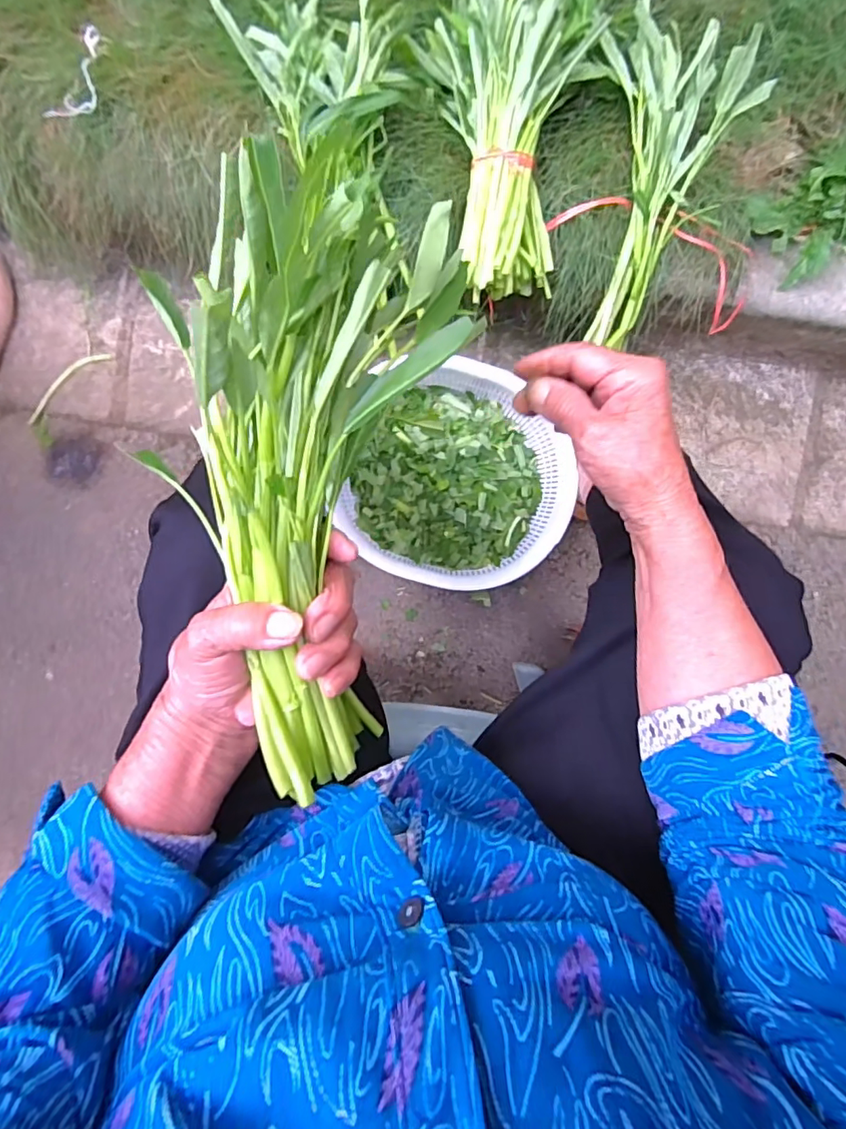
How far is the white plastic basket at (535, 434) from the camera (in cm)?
71.0
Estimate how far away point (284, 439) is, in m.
0.22
